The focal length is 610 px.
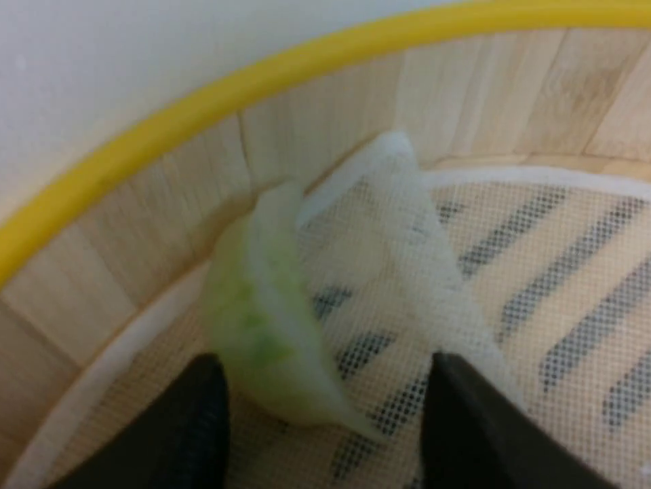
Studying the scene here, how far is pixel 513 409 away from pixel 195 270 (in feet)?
0.246

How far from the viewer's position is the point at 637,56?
129 mm

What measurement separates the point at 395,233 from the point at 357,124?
0.026 meters

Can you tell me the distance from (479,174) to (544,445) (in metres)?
0.084

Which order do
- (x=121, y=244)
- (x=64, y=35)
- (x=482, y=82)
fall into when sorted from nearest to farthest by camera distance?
1. (x=64, y=35)
2. (x=121, y=244)
3. (x=482, y=82)

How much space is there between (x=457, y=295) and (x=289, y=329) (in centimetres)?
4.2

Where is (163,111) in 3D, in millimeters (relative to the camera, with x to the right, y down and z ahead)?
(-30, -24, 112)

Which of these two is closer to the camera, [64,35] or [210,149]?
[64,35]

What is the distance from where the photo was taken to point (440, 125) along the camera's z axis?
0.472 ft

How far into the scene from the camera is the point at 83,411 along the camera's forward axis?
12.5 cm

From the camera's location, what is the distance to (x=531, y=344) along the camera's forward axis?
5.34 inches

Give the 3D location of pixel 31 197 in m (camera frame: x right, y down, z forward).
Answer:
(-0.049, -0.008, 0.101)

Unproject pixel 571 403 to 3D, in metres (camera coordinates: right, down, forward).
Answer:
(0.052, 0.033, 0.130)

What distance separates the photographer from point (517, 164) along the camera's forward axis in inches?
6.11

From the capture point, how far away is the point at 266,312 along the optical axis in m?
0.117

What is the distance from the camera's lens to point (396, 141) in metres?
0.143

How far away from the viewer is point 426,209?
0.476ft

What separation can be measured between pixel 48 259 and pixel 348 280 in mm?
62

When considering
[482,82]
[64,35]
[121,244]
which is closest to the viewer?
[64,35]

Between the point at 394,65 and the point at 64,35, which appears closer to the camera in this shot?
the point at 64,35

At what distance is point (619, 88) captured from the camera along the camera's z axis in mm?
137

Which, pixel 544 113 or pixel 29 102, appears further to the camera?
pixel 544 113

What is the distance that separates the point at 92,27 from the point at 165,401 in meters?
0.058
